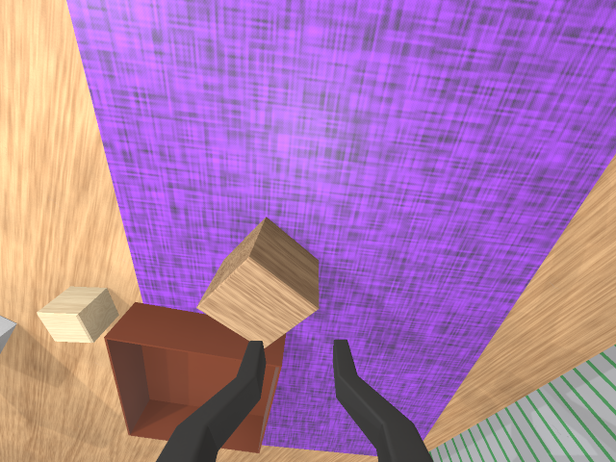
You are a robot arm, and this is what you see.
The side offset from the fingertips to the cube at column 264, row 286 works out to 2cm left.
The gripper is lined up with point column 155, row 235 once it moves 12cm left and 1cm up.
The up/down move of the end effector in its own frame that lines it up with the cube at column 264, row 286 is 1cm up.
Depth-wise, along the approach, the block at column 79, row 314 lies in front of the fingers by 7cm.
